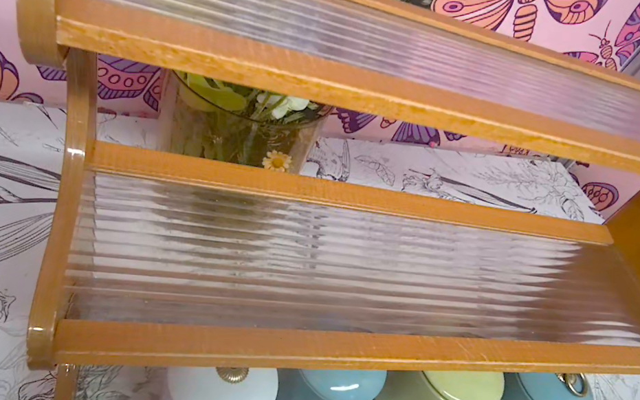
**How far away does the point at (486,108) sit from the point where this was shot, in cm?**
21.2 cm

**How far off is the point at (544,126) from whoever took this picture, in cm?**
22.6 cm

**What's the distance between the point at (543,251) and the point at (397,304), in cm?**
17.8 cm

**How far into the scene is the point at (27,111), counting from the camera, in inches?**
20.4 in

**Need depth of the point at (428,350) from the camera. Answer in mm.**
284 mm

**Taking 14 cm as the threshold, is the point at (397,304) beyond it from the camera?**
yes

